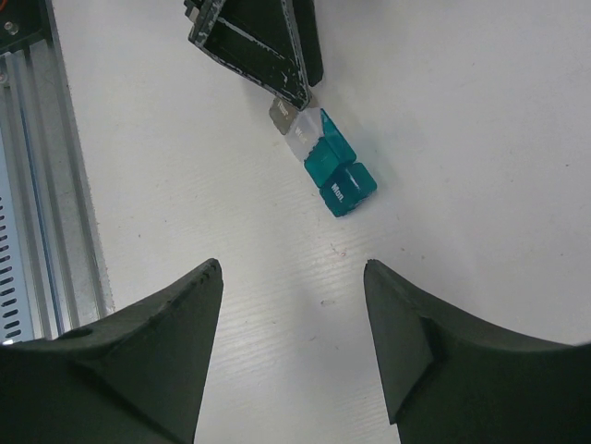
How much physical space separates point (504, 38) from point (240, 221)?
0.274m

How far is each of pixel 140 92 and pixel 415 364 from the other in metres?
0.366

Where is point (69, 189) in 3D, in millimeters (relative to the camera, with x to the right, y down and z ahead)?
(-228, -35, 358)

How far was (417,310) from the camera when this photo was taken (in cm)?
9.1

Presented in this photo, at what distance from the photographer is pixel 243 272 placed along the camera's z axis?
0.309 m

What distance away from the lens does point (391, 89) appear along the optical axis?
0.312 meters

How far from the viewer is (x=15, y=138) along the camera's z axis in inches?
14.97

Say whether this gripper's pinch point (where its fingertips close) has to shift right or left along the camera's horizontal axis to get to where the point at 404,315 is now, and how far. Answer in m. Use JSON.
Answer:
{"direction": "right", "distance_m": 0.031}

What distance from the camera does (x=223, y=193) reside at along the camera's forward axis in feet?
1.063

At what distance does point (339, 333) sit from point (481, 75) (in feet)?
0.804

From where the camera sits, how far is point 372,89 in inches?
12.39

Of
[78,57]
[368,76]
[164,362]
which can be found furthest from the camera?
[78,57]

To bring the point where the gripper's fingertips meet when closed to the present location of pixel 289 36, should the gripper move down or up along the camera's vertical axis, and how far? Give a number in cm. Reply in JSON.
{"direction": "up", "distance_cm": 13.5}

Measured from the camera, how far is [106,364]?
0.061 metres

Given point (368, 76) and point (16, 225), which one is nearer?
point (368, 76)

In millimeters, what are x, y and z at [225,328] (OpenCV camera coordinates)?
(-60, 88, 304)

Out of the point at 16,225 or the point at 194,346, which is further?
the point at 16,225

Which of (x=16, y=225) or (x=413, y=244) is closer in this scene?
(x=413, y=244)

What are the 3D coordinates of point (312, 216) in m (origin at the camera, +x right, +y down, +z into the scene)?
(0.013, -0.006, 0.306)

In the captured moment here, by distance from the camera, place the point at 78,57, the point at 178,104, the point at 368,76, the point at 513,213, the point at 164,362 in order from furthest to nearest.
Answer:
the point at 78,57
the point at 178,104
the point at 368,76
the point at 513,213
the point at 164,362

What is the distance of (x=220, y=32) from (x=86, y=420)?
228 millimetres

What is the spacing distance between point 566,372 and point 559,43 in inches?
13.83

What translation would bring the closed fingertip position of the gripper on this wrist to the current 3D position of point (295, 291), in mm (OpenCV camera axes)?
(0, 38, 149)

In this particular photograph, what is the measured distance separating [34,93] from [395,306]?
451 millimetres

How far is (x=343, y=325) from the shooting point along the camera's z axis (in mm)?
288

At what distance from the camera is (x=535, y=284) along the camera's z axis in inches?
10.54

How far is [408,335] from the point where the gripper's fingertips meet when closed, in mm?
64
